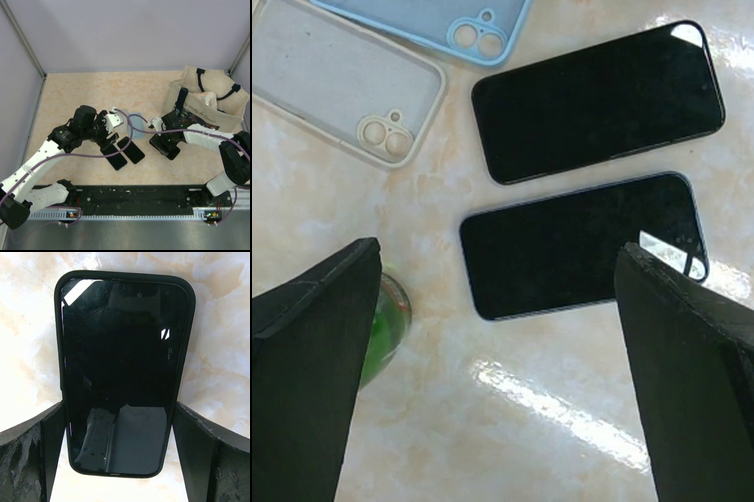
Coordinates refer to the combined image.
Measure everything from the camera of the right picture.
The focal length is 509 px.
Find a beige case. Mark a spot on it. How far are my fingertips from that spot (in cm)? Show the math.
Where the fingertips would meet: pixel (494, 256), depth ≈ 14.9 cm
Beige case: pixel (335, 74), depth ≈ 34.9 cm
Ahead = object depth - fingertip depth = 34.9 - 14.9 = 20.0 cm
Right of the fingertips ≈ -10.8 cm
Down from the fingertips ≈ -10.0 cm
Straight-line distance = √(ahead² + right² + down²) = √(20.0² + (-10.8)² + (-10.0)²) = 24.8 cm
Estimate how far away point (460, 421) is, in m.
0.34
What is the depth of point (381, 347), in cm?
27.9
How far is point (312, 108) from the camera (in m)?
0.35
